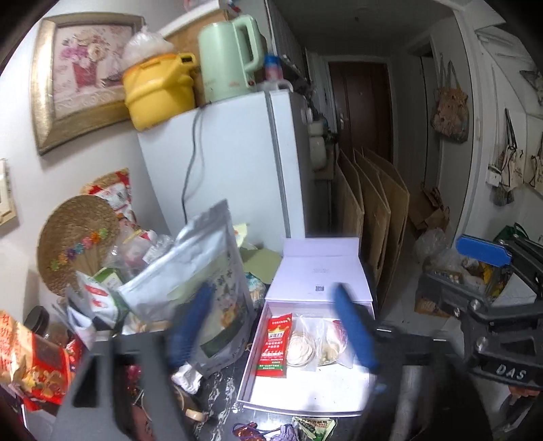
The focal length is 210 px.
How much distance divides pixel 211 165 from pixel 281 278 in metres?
0.352

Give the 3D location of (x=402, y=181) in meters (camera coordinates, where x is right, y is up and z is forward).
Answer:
(0.496, 0.179, 0.659)

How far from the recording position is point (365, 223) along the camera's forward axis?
75.5 centimetres

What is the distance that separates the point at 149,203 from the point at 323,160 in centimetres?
98.1

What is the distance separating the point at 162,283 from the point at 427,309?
4.601ft

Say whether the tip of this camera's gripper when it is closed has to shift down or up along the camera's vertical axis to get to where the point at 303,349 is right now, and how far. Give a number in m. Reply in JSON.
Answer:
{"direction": "down", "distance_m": 0.191}

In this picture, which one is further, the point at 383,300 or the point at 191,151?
the point at 383,300

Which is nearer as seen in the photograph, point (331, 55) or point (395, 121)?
point (331, 55)

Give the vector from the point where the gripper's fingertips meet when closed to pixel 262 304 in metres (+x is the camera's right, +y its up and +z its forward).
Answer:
(-0.018, -0.134, 0.317)

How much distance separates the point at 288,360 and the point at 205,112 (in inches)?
23.42

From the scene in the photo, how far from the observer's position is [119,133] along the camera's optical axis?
515 millimetres

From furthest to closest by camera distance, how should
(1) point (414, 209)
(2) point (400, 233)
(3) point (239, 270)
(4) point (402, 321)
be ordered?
(1) point (414, 209), (4) point (402, 321), (2) point (400, 233), (3) point (239, 270)

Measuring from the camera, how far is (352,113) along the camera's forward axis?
103.93 inches

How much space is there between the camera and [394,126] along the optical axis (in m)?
2.451

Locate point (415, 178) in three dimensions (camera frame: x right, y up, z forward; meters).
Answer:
(1.933, 0.674, 2.234)

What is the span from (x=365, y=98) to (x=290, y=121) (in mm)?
2968

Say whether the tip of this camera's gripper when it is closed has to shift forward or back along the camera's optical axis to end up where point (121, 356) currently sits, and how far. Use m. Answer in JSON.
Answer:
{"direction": "back", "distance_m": 0.064}

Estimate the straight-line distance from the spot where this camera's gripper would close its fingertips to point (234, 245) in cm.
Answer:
21.0

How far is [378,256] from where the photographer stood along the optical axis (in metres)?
0.576

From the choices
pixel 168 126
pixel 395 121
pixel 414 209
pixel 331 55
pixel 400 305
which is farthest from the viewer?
pixel 395 121

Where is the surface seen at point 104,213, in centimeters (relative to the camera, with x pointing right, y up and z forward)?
(-39.5, 3.8, 38.1)

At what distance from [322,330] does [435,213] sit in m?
1.567

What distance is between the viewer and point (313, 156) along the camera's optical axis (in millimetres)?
1159

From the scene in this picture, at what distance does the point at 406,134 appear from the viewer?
2243 millimetres

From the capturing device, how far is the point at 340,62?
7.174ft

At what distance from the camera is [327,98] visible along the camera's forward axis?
2.447 meters

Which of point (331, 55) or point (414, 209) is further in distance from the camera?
point (331, 55)
